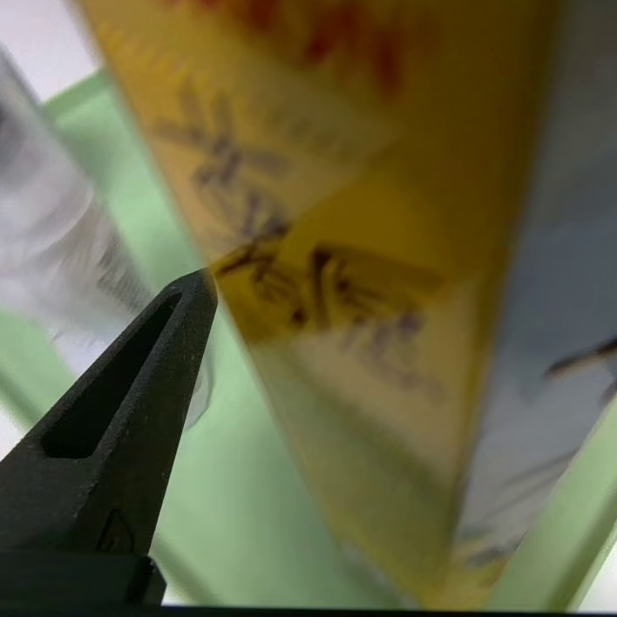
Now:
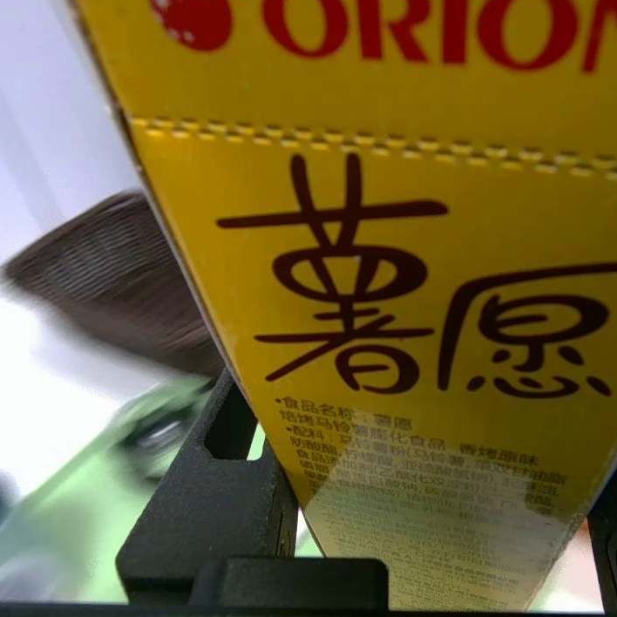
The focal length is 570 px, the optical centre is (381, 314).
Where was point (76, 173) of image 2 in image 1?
out of view
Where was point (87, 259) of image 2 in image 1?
out of view
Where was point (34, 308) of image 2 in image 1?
out of view
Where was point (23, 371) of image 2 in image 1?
out of view
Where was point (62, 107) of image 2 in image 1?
out of view
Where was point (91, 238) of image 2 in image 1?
out of view
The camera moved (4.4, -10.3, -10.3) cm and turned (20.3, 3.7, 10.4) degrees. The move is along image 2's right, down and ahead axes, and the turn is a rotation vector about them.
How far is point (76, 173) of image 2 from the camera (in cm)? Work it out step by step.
Match in image 1: out of view, so can't triangulate
Estimated depth: about 75.4 cm
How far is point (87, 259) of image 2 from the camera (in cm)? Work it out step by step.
Match in image 1: out of view, so can't triangulate
Estimated depth: about 67.8 cm
